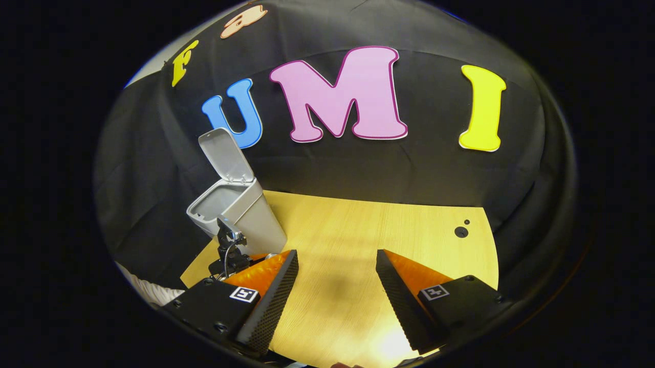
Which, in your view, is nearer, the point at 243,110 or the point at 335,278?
the point at 335,278

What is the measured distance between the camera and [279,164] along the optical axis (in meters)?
0.66

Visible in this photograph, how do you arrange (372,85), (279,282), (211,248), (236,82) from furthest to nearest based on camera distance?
(211,248) → (236,82) → (372,85) → (279,282)

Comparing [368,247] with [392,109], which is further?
[368,247]

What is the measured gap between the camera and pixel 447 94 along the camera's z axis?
262 millimetres

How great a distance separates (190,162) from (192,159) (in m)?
0.03

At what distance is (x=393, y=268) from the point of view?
0.10 m

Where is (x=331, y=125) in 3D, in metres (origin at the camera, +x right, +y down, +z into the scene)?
(0.008, -0.209, 0.449)

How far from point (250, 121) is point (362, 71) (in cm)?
44.3

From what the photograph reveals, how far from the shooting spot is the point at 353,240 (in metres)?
0.53

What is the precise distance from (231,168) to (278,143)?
0.678 feet

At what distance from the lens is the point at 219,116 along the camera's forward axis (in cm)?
53.8

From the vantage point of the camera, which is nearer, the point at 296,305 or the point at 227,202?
the point at 296,305

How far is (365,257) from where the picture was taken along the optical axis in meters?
0.46

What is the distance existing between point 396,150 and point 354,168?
0.16 m

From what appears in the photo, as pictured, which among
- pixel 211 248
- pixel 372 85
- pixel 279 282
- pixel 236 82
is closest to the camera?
pixel 279 282

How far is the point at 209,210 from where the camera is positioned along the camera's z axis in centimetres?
46.0

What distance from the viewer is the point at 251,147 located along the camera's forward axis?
0.63 m

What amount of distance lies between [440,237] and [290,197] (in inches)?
27.49

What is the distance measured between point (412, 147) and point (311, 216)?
482 millimetres

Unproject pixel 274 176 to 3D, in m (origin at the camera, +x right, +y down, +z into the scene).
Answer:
(-0.253, -0.063, 0.725)

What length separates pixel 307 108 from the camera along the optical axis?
16.88 inches

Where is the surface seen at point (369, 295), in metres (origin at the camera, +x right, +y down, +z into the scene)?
(0.112, 0.333, 0.347)
